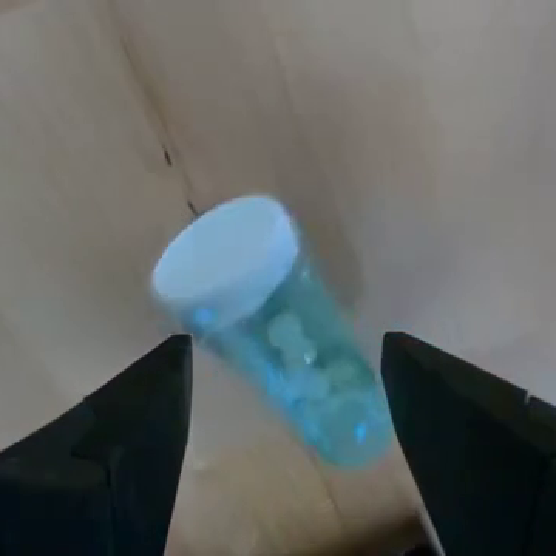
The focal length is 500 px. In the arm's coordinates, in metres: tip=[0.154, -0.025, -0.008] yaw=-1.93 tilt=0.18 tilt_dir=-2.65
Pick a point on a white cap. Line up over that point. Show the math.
White cap: pixel (196, 277)
Spot straight below the gripper: (286, 339)
Offset right in the image ≈ -0.019 m
Offset up in the image ≈ 0.020 m
Image right, in the arm's axes = (cos(yaw), sin(yaw)) = (cos(-1.93), sin(-1.93)) = (-0.352, -0.936)
Image up, in the arm's axes = (-sin(yaw), cos(yaw)) = (0.936, -0.352)
Move = offset right * image right + offset up * image up = -0.019 * (-0.352, -0.936) + 0.020 * (0.936, -0.352) = (0.025, 0.011) m
Goal = tip + move = (0.154, -0.025) + (0.025, 0.011) = (0.179, -0.014) m
Length of the move = sqrt(0.025^2 + 0.011^2) = 0.027 m
Already lined up (within 0.02 m)? 0.027 >= 0.02, so no
